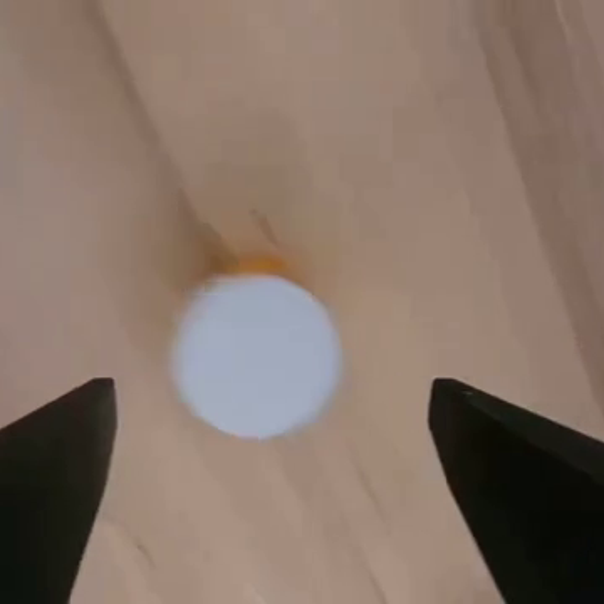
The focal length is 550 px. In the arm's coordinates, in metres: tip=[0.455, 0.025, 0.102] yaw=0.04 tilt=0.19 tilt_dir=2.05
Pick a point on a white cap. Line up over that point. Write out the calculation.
White cap: at (257, 354)
Spot straight below the gripper: (276, 354)
Offset right in the image ~ -0.005 m
Offset up in the image ~ 0.000 m
Image right, in the arm's axes = (cos(yaw), sin(yaw)) = (cos(0.04), sin(0.04)) = (0.999, 0.040)
Image up, in the arm's axes = (-sin(yaw), cos(yaw)) = (-0.040, 0.999)
Move = offset right * image right + offset up * image up = -0.005 * (0.999, 0.040) + 0.000 * (-0.040, 0.999) = (-0.005, 0.000) m
Target = tip + move = (0.455, 0.025) + (-0.005, 0.000) = (0.450, 0.025) m
Distance to move = sqrt((-0.005)**2 + 0.000**2) = 0.005 m
Already lined up (within 0.02 m)? 0.005 < 0.02, so yes
